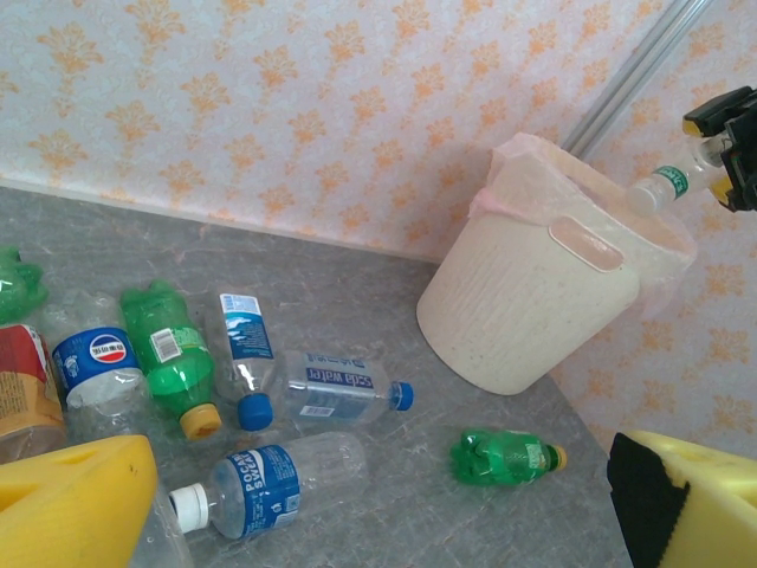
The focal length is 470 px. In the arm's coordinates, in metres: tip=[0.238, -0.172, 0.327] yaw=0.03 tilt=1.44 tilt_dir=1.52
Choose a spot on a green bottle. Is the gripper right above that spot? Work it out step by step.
Green bottle: at (174, 357)
Going straight down, the gripper lands: below the image
Offset right in the image ≈ -0.058 m
Offset up in the image ≈ 0.232 m
Image right, in the arm's axes = (cos(yaw), sin(yaw)) = (cos(0.03), sin(0.03)) = (1.000, 0.030)
Image up, in the arm's axes = (-sin(yaw), cos(yaw)) = (-0.030, 1.000)
Move = offset right × image right + offset up × image up = -0.058 × (1.000, 0.030) + 0.232 × (-0.030, 1.000) = (-0.065, 0.230) m
Target = tip + move = (0.238, -0.172) + (-0.065, 0.230) = (0.173, 0.058) m
Length of the move = √((-0.065)² + 0.230²) = 0.239 m
Lined up (within 0.02 m)? 0.239 ≥ 0.02, so no
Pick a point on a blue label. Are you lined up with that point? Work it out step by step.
Blue label: at (266, 472)
Going straight down, the gripper lands: below the image
Offset right in the image ≈ 0.041 m
Offset up in the image ≈ 0.152 m
Image right, in the arm's axes = (cos(yaw), sin(yaw)) = (cos(0.03), sin(0.03)) = (1.000, 0.030)
Image up, in the arm's axes = (-sin(yaw), cos(yaw)) = (-0.030, 1.000)
Move = offset right × image right + offset up × image up = 0.041 × (1.000, 0.030) + 0.152 × (-0.030, 1.000) = (0.036, 0.153) m
Target = tip + move = (0.238, -0.172) + (0.036, 0.153) = (0.274, -0.019) m
Length of the move = √(0.036² + 0.153²) = 0.157 m
Lined up (within 0.02 m)? 0.157 ≥ 0.02, so no
